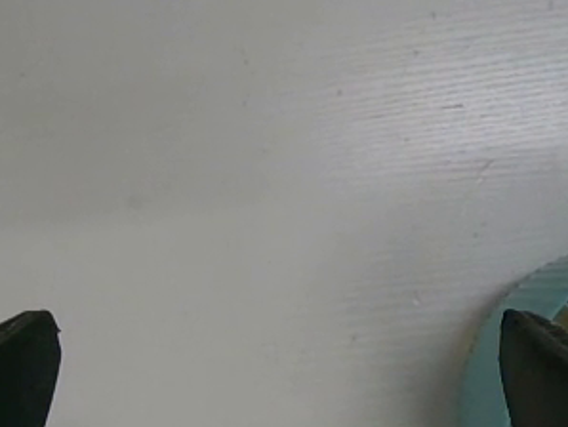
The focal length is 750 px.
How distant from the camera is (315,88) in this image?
1.120 feet

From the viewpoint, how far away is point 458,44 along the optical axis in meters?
0.344

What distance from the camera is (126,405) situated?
32.8cm

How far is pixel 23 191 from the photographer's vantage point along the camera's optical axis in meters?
0.336

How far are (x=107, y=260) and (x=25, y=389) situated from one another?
20.3 centimetres

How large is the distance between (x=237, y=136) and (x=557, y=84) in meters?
0.149

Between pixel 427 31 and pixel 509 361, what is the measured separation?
0.762ft

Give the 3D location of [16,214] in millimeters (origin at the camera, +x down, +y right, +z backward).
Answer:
(1, -119, -335)

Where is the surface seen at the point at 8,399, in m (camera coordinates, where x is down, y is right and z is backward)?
(0.032, -0.047, -0.126)

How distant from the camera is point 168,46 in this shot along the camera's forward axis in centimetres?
34.3

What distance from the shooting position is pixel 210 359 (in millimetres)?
330

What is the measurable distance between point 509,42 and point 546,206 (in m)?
0.077

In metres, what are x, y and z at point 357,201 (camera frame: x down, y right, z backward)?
(-0.005, 0.033, -0.337)

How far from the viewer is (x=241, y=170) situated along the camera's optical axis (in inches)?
13.29

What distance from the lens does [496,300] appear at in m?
0.333

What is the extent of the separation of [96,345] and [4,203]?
2.99 inches

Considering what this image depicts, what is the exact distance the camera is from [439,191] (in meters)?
0.337

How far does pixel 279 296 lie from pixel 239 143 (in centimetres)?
7.1
